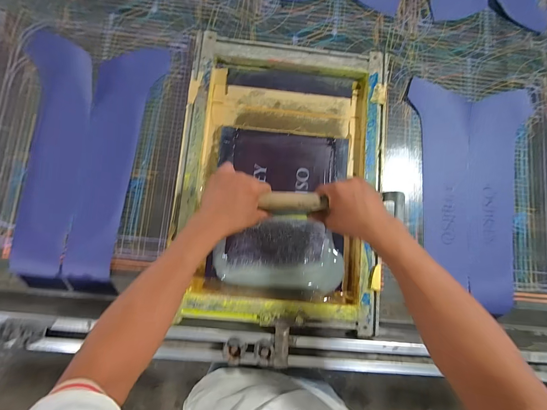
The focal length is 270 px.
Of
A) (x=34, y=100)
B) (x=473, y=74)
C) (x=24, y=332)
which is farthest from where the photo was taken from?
(x=473, y=74)

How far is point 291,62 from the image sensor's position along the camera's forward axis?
0.56 metres

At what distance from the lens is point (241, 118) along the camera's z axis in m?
0.56

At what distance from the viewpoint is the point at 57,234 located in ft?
1.70

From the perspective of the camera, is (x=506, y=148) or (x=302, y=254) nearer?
(x=302, y=254)

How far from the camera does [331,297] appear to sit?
0.53m

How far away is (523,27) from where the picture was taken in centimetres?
62.4

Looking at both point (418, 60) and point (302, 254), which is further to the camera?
point (418, 60)

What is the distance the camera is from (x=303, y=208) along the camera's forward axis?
428 millimetres

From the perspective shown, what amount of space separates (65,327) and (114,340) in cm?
28.1

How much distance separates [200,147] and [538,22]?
830 millimetres

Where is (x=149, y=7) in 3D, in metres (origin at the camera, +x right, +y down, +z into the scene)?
(-0.268, -0.430, 0.587)

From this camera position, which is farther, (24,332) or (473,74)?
(473,74)

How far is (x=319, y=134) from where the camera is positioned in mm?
571

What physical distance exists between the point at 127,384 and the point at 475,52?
2.921 feet

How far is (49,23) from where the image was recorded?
0.57 m

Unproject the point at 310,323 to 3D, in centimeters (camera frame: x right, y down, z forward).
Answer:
(6.8, 21.9, 49.8)

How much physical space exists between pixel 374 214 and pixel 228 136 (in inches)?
13.12

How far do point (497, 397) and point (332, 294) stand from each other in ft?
0.97

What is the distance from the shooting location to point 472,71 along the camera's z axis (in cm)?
61.2

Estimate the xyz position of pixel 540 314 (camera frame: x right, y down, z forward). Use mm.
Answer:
(1311, 541, 1330)

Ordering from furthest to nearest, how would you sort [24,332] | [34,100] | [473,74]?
[473,74] → [34,100] → [24,332]

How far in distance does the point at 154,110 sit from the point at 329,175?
386 mm
